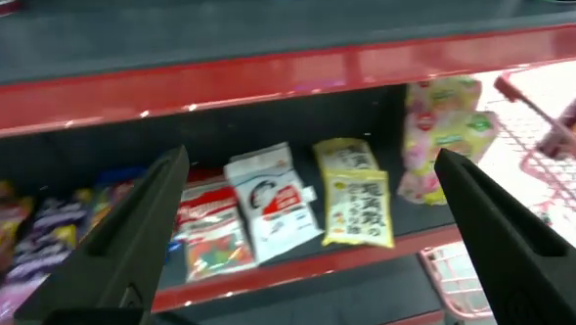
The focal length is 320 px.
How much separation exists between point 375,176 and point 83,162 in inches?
24.84

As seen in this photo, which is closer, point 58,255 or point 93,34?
point 93,34

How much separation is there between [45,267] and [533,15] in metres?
0.803

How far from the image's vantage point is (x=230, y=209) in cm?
61.4

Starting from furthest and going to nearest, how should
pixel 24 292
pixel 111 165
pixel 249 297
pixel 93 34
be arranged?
pixel 249 297
pixel 111 165
pixel 24 292
pixel 93 34

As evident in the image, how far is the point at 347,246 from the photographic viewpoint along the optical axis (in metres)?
0.614

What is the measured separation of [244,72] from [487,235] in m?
0.245

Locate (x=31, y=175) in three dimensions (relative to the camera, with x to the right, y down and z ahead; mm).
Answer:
(-541, 28, 674)

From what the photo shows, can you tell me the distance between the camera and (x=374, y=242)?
1.946ft

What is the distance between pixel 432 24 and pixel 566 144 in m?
0.523

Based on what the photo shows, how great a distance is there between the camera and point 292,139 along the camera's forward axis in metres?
0.780

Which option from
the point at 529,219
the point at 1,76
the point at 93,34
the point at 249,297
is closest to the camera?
the point at 529,219

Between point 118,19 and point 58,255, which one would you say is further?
point 58,255

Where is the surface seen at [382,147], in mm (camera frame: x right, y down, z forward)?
(238, -36, 801)

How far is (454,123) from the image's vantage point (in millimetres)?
598

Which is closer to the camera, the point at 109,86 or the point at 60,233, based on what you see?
the point at 109,86

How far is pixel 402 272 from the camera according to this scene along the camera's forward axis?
0.985 metres

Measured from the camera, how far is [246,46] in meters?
0.297

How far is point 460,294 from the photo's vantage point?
3.093 feet

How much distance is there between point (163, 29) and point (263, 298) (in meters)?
0.807

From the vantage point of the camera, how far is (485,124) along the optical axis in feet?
1.949

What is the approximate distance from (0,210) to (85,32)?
551 millimetres

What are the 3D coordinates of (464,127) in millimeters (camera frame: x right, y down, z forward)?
(330, -64, 597)
